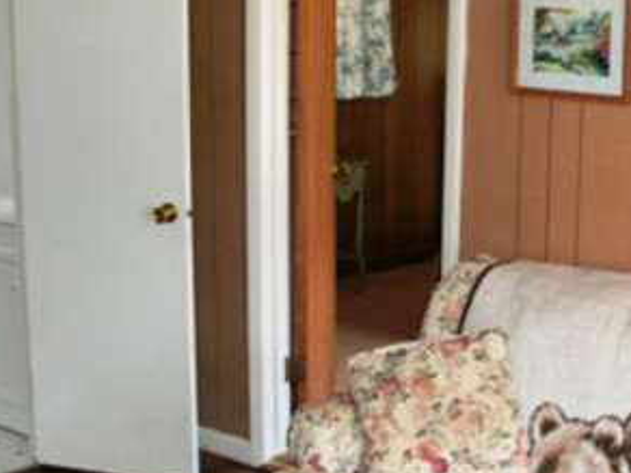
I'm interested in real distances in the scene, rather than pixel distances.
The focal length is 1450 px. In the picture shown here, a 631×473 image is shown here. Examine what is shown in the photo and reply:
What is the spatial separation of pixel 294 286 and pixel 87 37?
109cm

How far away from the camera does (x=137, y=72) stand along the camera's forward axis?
4.89 m

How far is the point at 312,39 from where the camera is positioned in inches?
199

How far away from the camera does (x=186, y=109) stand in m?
4.82

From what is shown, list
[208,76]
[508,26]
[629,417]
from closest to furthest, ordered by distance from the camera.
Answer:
[629,417] → [508,26] → [208,76]

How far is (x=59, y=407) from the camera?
520cm

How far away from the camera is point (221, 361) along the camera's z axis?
17.6 ft

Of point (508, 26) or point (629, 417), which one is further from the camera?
point (508, 26)

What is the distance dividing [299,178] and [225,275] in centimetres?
46

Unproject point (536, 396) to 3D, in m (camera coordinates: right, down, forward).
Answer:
(0.60, 0.43, 3.87)

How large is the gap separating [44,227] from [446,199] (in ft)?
4.71

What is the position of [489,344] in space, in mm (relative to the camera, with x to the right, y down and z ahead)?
(472, 293, 3914)

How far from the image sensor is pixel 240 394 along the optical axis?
17.4 ft

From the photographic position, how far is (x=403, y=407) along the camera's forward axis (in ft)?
12.3

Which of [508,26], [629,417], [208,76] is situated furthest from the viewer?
[208,76]

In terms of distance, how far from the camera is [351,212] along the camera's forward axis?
7945 millimetres

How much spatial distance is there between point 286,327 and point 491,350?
1413 millimetres

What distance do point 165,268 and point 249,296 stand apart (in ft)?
1.20

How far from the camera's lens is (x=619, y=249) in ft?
13.7

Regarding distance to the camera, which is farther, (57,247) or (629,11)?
(57,247)

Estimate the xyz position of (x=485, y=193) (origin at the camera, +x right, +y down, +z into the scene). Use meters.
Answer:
(0.53, -0.14, 4.52)

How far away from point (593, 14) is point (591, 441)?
1.26 meters
